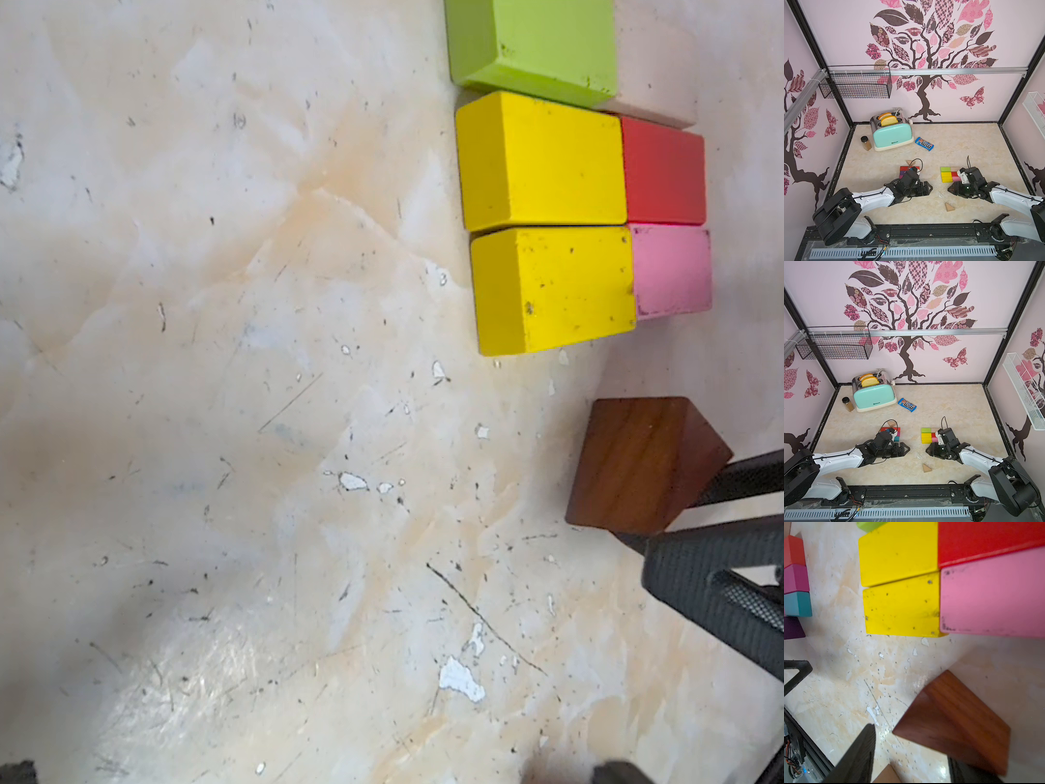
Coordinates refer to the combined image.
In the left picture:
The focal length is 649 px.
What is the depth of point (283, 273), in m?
0.137
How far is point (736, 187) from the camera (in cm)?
29.0
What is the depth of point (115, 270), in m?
0.114
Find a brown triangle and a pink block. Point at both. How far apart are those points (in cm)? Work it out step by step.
Brown triangle: pixel (637, 464), depth: about 19.5 cm
Pink block: pixel (673, 273), depth: about 22.0 cm
Difference across the image: about 6.4 cm
Depth difference = 22.0 - 19.5 = 2.5 cm
Total distance = sqrt(difference across the image^2 + depth difference^2) = sqrt(6.4^2 + 2.5^2) = 6.9 cm
